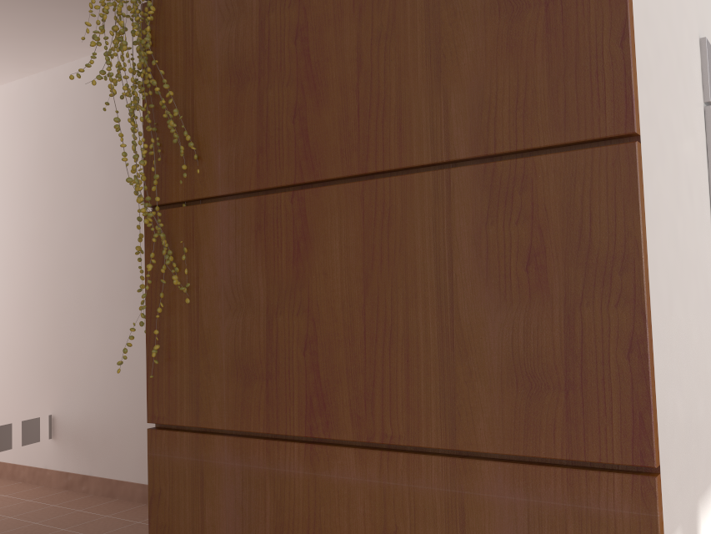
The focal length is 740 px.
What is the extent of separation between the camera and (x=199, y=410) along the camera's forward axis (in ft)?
4.26

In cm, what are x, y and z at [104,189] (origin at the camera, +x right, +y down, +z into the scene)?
(-141, -44, 421)

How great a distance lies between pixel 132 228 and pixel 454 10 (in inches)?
131

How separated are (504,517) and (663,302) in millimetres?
349

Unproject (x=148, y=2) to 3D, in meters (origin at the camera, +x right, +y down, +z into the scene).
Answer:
(-0.37, -0.47, 1.32)

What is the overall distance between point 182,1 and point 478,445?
938mm

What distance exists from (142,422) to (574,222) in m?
3.47

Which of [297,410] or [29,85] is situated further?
[29,85]

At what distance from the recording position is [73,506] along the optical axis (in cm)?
396

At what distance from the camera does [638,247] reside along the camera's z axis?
0.88 meters

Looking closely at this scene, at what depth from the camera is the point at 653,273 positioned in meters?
0.91

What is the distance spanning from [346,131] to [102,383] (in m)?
3.45

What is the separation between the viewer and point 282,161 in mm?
1204

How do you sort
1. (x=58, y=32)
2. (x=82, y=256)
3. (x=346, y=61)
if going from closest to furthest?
(x=346, y=61) < (x=58, y=32) < (x=82, y=256)

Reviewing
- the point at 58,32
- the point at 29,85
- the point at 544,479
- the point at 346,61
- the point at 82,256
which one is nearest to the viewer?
the point at 544,479

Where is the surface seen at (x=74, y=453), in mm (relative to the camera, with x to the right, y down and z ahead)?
(-1607, 1066, 4307)

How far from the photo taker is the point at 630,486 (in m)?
0.88

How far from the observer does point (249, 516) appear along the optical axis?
4.03 ft

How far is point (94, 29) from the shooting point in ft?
12.9

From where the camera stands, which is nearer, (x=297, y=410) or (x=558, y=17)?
(x=558, y=17)

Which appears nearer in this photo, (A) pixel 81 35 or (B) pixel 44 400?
(A) pixel 81 35

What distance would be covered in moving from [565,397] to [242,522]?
1.98 feet

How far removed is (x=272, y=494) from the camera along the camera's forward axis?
1201mm
